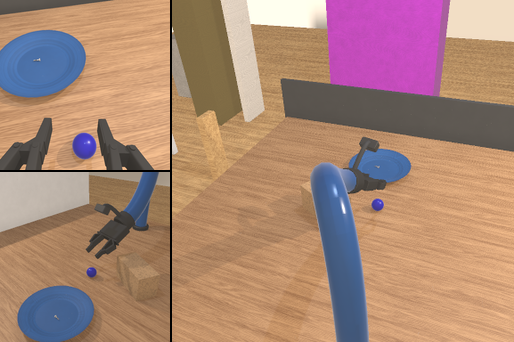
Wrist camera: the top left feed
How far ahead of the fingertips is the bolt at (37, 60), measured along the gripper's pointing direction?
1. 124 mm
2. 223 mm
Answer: 2.
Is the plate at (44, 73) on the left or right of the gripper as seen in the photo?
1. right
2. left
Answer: 2.
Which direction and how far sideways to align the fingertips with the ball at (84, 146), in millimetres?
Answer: 14 mm right
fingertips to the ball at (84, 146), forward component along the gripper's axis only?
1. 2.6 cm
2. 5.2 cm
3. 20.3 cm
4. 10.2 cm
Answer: 1.
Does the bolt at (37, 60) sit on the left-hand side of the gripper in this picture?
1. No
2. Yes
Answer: 2.
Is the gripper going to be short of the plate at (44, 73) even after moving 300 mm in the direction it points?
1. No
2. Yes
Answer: 1.
